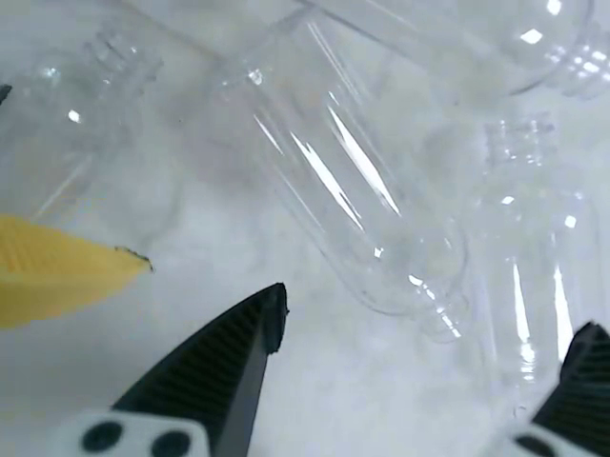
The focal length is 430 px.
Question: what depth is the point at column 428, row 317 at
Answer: 17.7 cm

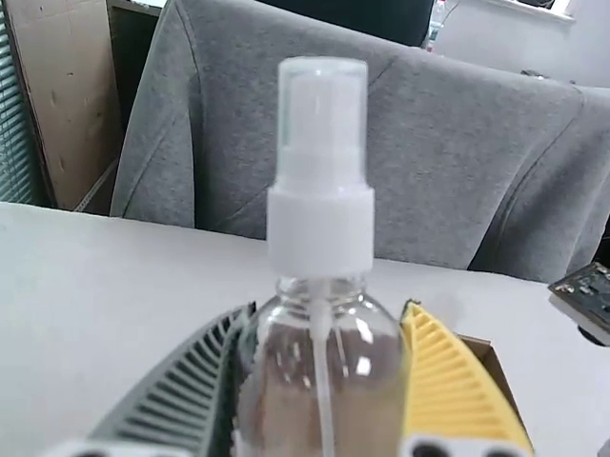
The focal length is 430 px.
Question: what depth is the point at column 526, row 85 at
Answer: 39.6 cm

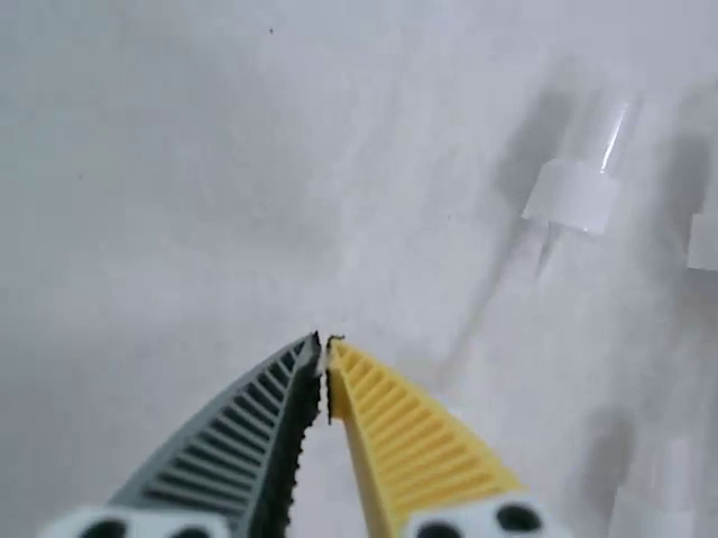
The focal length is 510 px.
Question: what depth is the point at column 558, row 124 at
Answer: 15.8 cm

